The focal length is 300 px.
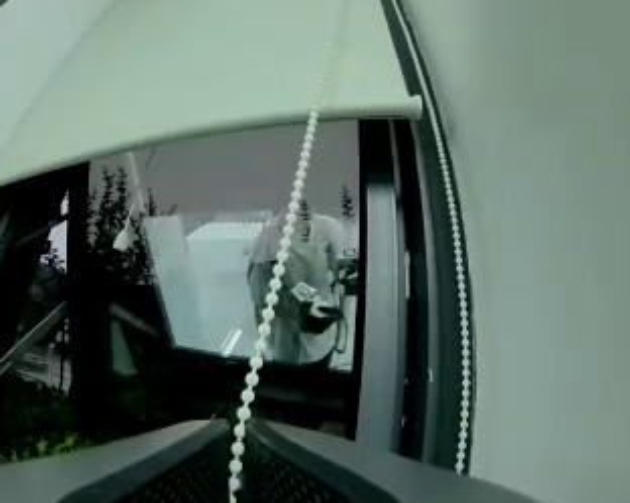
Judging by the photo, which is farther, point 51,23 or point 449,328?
point 51,23

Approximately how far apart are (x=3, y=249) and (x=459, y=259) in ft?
2.314

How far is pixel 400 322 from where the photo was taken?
0.273m

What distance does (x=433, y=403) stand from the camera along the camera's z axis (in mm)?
205

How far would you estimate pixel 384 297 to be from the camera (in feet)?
0.920

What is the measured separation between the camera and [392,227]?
0.309 m

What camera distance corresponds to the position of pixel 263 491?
0.082 meters

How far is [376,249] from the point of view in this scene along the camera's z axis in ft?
0.987

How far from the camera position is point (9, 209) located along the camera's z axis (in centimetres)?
40.0

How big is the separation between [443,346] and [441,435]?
0.064 m

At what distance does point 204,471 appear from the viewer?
0.077m

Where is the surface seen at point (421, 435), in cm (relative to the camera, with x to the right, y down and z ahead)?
(8.3, 13.3, 20.5)

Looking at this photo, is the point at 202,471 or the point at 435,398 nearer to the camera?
the point at 202,471

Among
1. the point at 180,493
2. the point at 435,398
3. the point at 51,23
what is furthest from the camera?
the point at 51,23

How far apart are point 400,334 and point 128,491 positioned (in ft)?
0.822

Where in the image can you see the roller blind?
[202, 69]

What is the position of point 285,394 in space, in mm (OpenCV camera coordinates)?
(-75, 423, 843)

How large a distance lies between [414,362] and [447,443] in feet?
0.250
